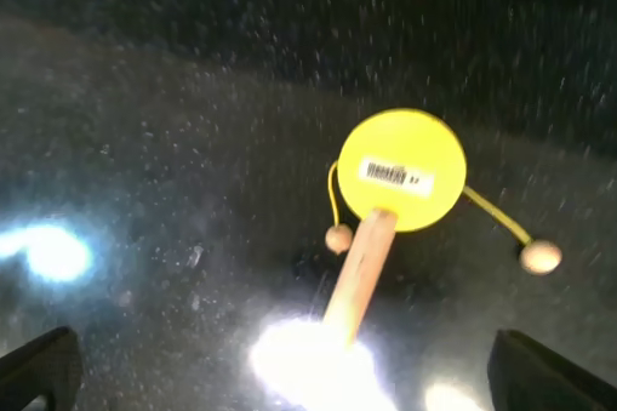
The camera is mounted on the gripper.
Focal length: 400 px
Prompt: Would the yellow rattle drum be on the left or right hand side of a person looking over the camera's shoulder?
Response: Right.

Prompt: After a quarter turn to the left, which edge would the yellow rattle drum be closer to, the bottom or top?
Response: Top.

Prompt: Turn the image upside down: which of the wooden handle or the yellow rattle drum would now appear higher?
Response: The wooden handle.

